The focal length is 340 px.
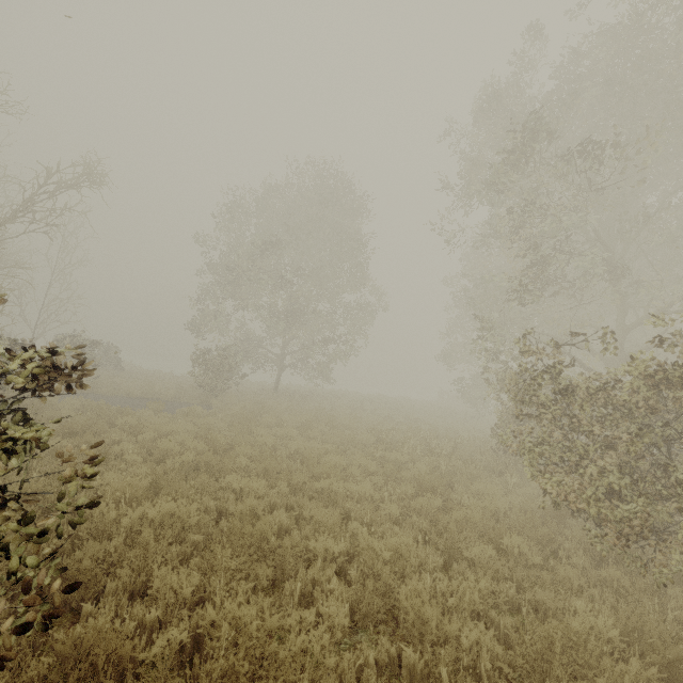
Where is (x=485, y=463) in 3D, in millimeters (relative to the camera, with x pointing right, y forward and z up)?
(4709, 11203, -4009)

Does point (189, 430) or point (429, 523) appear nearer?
point (429, 523)

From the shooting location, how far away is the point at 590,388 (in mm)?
5766

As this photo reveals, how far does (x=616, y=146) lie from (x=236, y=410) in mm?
14776

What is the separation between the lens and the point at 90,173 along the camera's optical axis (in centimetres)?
1157

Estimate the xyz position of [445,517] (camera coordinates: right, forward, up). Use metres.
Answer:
(1.84, 6.03, -3.10)

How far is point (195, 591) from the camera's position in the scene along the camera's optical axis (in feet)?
12.5

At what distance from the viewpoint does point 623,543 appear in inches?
193

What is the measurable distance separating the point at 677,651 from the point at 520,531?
3059mm

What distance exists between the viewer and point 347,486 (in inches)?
285

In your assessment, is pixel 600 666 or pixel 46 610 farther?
pixel 46 610

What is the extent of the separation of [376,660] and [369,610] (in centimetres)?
53

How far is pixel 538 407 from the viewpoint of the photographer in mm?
6520

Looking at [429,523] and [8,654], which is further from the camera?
[429,523]

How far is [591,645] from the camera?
3.54 meters

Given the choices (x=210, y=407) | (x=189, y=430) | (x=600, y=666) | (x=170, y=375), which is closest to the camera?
(x=600, y=666)

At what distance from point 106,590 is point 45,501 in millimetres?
2539

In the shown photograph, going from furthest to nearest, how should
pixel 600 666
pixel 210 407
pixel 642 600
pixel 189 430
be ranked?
pixel 210 407 → pixel 189 430 → pixel 642 600 → pixel 600 666

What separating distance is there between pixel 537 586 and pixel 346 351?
702 inches

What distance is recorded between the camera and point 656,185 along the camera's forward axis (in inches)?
576

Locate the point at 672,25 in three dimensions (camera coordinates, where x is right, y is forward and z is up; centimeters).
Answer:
(1051, 1083, 1003)

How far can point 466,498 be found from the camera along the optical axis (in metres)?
7.26
